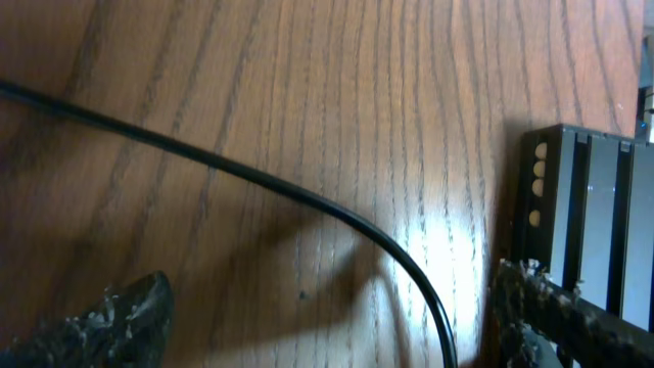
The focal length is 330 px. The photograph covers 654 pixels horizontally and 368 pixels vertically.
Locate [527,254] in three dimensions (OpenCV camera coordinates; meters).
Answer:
(0.080, 0.028, 0.129)

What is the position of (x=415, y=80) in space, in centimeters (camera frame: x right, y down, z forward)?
(3.7, -4.1, 13.4)

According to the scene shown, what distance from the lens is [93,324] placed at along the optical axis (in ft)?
0.226

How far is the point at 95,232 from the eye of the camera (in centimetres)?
11.0

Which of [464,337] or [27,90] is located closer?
[27,90]

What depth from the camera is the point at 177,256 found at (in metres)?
0.114

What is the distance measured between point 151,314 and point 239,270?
0.118 ft

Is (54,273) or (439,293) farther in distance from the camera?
(439,293)

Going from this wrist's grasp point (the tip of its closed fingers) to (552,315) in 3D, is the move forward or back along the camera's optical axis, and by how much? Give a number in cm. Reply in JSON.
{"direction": "back", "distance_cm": 2.5}

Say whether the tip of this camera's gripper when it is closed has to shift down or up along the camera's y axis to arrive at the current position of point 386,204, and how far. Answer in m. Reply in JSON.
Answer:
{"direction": "up", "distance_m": 0.026}

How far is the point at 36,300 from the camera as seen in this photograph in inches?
4.17

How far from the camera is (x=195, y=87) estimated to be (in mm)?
118

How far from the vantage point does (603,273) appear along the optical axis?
12.1 centimetres

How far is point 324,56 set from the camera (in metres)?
0.127

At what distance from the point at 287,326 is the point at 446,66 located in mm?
120

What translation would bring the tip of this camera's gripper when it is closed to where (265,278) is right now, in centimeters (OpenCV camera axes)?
(-2.1, 0.0, 2.4)

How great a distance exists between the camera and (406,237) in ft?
0.426

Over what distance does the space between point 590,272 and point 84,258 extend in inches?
6.99

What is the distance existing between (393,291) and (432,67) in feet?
0.299

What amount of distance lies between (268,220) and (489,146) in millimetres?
96

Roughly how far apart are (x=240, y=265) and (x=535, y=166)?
121 mm

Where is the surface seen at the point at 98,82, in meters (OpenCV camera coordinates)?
(-0.077, -0.034, 0.112)

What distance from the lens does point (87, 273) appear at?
0.109 metres

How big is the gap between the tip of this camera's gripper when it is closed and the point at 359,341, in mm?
41
